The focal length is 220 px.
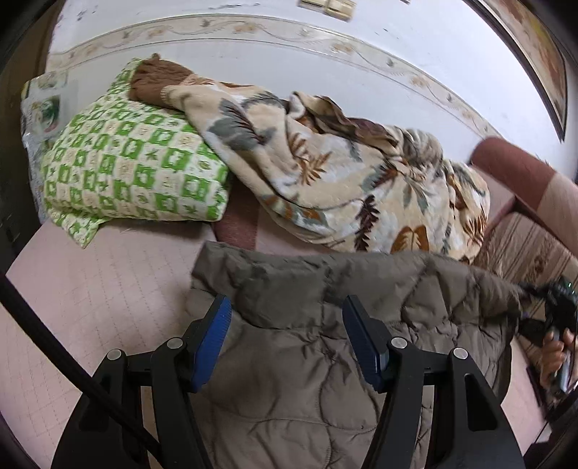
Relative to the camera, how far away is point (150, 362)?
0.205 feet

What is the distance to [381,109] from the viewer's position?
604 mm

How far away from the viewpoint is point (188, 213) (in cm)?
34.9

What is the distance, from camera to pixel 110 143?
28.6 cm

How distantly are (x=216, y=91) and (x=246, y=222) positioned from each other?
0.926 feet

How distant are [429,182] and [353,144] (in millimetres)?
296

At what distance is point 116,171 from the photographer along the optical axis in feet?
0.958

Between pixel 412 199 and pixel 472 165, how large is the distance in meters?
0.607

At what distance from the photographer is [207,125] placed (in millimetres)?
328

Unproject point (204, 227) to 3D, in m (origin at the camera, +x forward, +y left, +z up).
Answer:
(0.497, 0.196, 0.030)

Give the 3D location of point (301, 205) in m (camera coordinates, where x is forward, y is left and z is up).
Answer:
(0.422, -0.025, 0.067)

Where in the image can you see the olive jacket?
(307,361)

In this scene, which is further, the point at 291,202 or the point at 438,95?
the point at 438,95

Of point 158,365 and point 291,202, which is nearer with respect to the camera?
point 158,365

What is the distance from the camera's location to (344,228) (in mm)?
461

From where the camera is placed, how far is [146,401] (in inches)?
7.22

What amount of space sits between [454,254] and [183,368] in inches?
26.86
